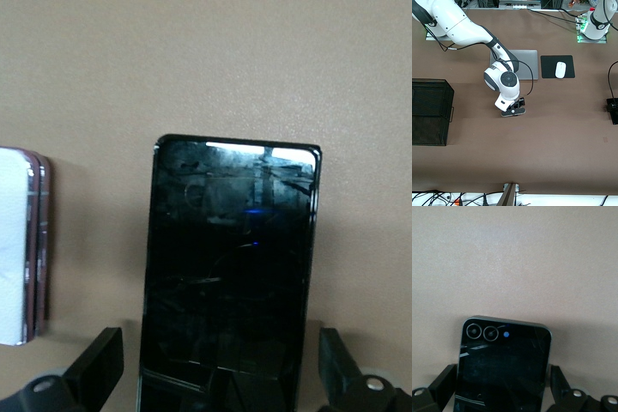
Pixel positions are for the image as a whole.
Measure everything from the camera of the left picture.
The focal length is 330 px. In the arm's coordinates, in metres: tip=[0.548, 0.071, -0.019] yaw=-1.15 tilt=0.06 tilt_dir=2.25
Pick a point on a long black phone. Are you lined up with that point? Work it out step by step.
Long black phone: at (230, 275)
Going straight down, the gripper lands at: (221, 335)
Offset right in the image ~ 0.008 m
Offset up in the image ~ 0.037 m
Image right, in the arm's axes = (cos(yaw), sin(yaw)) = (cos(-1.15), sin(-1.15)) = (0.408, -0.913)
Image up, in the arm's axes = (-sin(yaw), cos(yaw)) = (0.913, 0.408)
Move = offset right * image right + offset up * image up = 0.008 * (0.408, -0.913) + 0.037 * (0.913, 0.408) = (0.037, 0.008) m
Goal = tip + move = (0.548, 0.071) + (0.037, 0.008) = (0.585, 0.079) m
Distance to move = sqrt(0.037**2 + 0.008**2) = 0.038 m
Lined up (within 0.02 m)? 0.038 >= 0.02, so no
